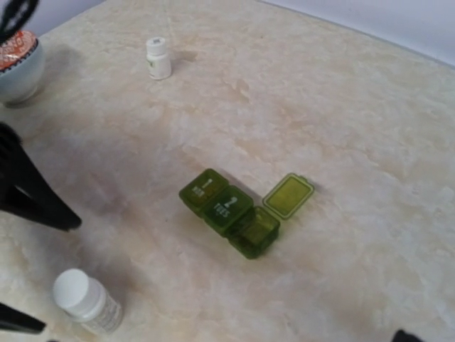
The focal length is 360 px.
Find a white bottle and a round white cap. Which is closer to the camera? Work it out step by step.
White bottle: pixel (79, 293), depth ≈ 22.6 cm
Round white cap: pixel (155, 44), depth ≈ 44.0 cm
Compare the depths: 22.6 < 44.0
Answer: white bottle
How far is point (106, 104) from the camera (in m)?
0.46
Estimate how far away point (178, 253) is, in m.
0.30
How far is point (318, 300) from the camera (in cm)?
26.3
